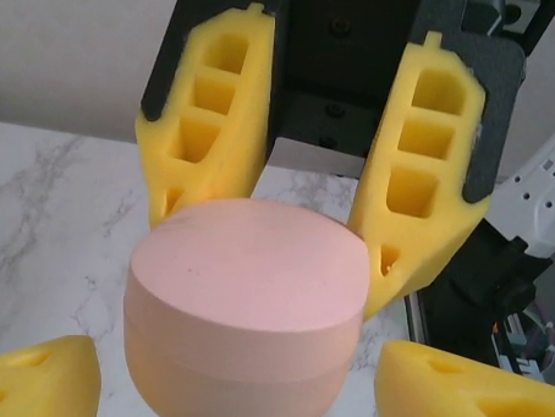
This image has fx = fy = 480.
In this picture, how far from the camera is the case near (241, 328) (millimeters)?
approximately 62 mm

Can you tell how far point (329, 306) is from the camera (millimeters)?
approximately 70 mm

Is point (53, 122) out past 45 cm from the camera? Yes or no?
yes

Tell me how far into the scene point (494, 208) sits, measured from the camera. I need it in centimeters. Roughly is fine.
approximately 44 cm

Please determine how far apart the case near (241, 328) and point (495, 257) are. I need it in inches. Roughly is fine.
approximately 17 in

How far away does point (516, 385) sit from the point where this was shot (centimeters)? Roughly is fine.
approximately 7 cm

